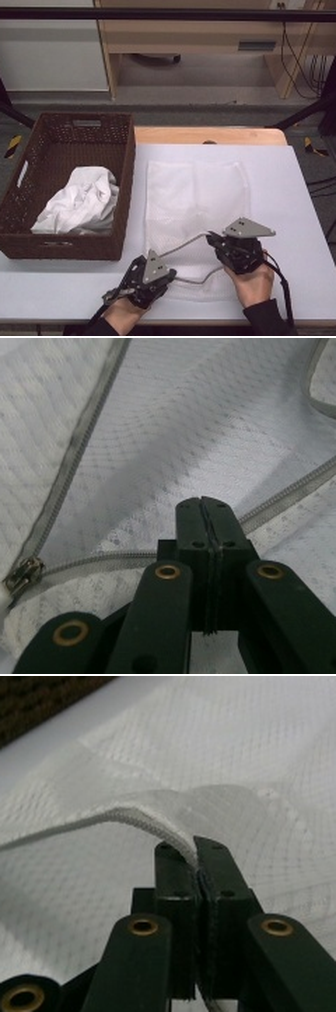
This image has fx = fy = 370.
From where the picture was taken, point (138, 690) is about 29.9cm away.
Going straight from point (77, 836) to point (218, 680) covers 18.9cm.
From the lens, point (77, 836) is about 20.5cm away.
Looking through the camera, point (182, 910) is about 7.9cm away.
